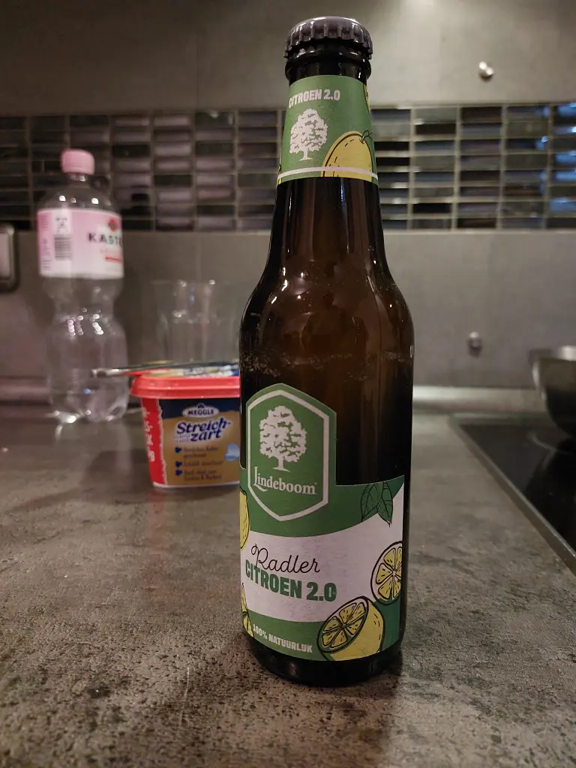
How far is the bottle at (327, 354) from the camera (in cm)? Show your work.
Edge pixels: (327, 16), (327, 688)
Actual size ≈ 23.7 cm
Apparent size = 688 - 16 = 672 px
Focal length ≈ 530 px
Depth = focal length × actual size / apparent size = 530 × 23.7 / 672 = 18.7 cm
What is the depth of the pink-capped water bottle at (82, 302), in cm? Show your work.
Edge pixels: (75, 149), (89, 421)
Actual size ≈ 30.0 cm
Apparent size = √((89 - 75)² + (421 - 149)²) = 272 px
Depth = focal length × actual size / apparent size = 530 × 30.0 / 272 = 58.5 cm
